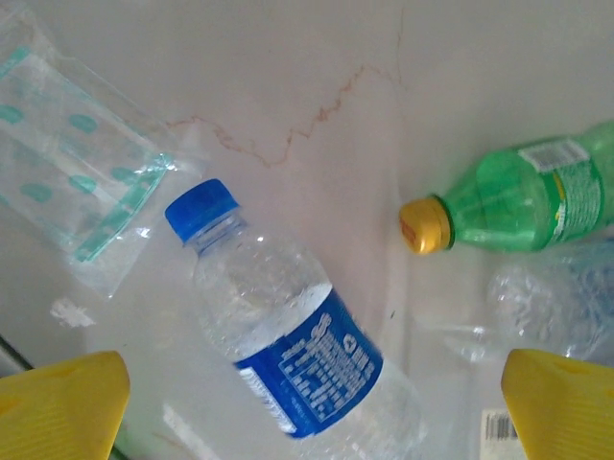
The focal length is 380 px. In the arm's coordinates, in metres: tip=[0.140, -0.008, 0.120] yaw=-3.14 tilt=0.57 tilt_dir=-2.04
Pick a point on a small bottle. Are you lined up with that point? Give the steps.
Small bottle: at (271, 311)
Where the gripper would land: (274, 326)
Error right in the picture ≈ 0.000 m
Error up in the picture ≈ 0.006 m
Picture right, in the arm's axes = (cos(yaw), sin(yaw)) = (cos(-3.14), sin(-3.14)) = (-1.000, -0.002)
Picture up, in the arm's axes = (-sin(yaw), cos(yaw)) = (0.002, -1.000)
Move = error right · picture right + error up · picture up = 0.000 · (-1.000, -0.002) + 0.006 · (0.002, -1.000) = (0.000, -0.006) m
Goal = tip + move = (0.140, -0.008) + (0.000, -0.006) = (0.140, -0.014) m
Length of the move = √(0.000² + (-0.006)²) = 0.006 m
Lined up (within 0.02 m)? 0.006 < 0.02, so yes
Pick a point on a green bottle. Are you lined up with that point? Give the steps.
Green bottle: at (533, 195)
Where the gripper would land: (274, 326)
Error right in the picture ≈ 0.130 m
Error up in the picture ≈ 0.055 m
Picture right, in the arm's axes = (cos(yaw), sin(yaw)) = (cos(-3.14), sin(-3.14)) = (-1.000, -0.002)
Picture up, in the arm's axes = (-sin(yaw), cos(yaw)) = (0.002, -1.000)
Move = error right · picture right + error up · picture up = 0.130 · (-1.000, -0.002) + 0.055 · (0.002, -1.000) = (-0.130, -0.055) m
Goal = tip + move = (0.140, -0.008) + (-0.130, -0.055) = (0.010, -0.063) m
Length of the move = √((-0.130)² + (-0.055)²) = 0.141 m
Lined up (within 0.02 m)? 0.141 ≥ 0.02, so no
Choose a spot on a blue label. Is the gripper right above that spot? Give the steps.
Blue label: at (318, 371)
Where the gripper would land: (274, 326)
Error right in the picture ≈ 0.017 m
Error up in the picture ≈ -0.018 m
Picture right, in the arm's axes = (cos(yaw), sin(yaw)) = (cos(-3.14), sin(-3.14)) = (-1.000, -0.002)
Picture up, in the arm's axes = (-sin(yaw), cos(yaw)) = (0.002, -1.000)
Move = error right · picture right + error up · picture up = 0.017 · (-1.000, -0.002) + (-0.018) · (0.002, -1.000) = (-0.017, 0.018) m
Goal = tip + move = (0.140, -0.008) + (-0.017, 0.018) = (0.123, 0.010) m
Length of the move = √((-0.017)² + 0.018²) = 0.025 m
Lined up (within 0.02 m)? 0.025 ≥ 0.02, so no
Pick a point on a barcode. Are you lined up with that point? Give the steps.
Barcode: at (250, 378)
Where the gripper would land: (274, 326)
Error right in the picture ≈ -0.008 m
Error up in the picture ≈ -0.022 m
Picture right, in the arm's axes = (cos(yaw), sin(yaw)) = (cos(-3.14), sin(-3.14)) = (-1.000, -0.002)
Picture up, in the arm's axes = (-sin(yaw), cos(yaw)) = (0.002, -1.000)
Move = error right · picture right + error up · picture up = -0.008 · (-1.000, -0.002) + (-0.022) · (0.002, -1.000) = (0.008, 0.022) m
Goal = tip + move = (0.140, -0.008) + (0.008, 0.022) = (0.148, 0.014) m
Length of the move = √(0.008² + 0.022²) = 0.023 m
Lined up (within 0.02 m)? 0.023 ≥ 0.02, so no
